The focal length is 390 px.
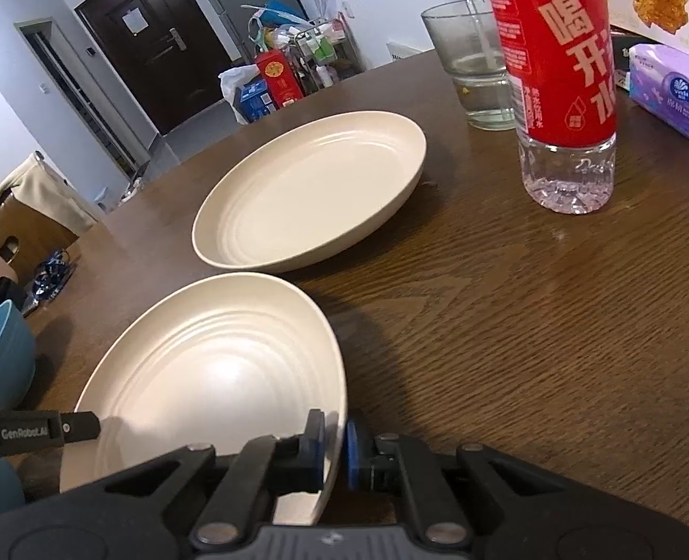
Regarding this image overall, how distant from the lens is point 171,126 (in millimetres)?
4317

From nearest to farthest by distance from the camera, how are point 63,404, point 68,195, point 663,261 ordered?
1. point 663,261
2. point 63,404
3. point 68,195

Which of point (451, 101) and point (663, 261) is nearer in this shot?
point (663, 261)

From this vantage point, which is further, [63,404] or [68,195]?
[68,195]

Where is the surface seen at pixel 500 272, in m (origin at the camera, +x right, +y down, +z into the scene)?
(0.086, -0.005, 0.204)

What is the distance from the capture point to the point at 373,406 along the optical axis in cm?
17.9

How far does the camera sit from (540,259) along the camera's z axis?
200mm

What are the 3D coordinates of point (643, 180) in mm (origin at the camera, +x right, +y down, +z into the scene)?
(210, -78, 209)

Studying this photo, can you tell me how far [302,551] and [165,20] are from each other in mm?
5076

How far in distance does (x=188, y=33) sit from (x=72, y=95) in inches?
62.73

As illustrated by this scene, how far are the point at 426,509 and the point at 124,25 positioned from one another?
5.178 metres

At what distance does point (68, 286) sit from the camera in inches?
17.66

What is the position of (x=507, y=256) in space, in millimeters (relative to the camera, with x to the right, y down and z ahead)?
(94, -15, 210)

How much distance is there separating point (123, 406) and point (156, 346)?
4.4 cm

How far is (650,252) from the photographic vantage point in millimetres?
173

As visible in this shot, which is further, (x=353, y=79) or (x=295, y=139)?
(x=353, y=79)

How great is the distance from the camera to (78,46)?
293.0cm

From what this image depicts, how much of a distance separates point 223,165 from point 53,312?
306 millimetres

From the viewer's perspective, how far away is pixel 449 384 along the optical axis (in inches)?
6.78

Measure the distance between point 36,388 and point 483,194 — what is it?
0.473 metres

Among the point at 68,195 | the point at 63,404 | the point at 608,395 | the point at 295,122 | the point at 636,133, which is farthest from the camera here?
the point at 68,195

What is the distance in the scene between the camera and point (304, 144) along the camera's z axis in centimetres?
36.5

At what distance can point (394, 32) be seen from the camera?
1.156 m
